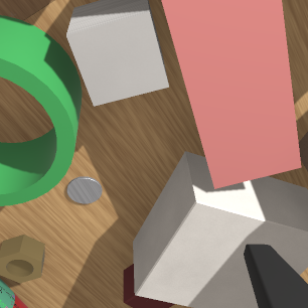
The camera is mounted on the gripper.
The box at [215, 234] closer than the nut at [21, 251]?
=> Yes.
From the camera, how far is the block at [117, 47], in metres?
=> 0.187
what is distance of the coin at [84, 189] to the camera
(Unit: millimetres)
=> 289
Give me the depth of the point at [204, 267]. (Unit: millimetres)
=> 275
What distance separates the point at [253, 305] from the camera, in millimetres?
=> 305
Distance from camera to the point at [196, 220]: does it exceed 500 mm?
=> No.
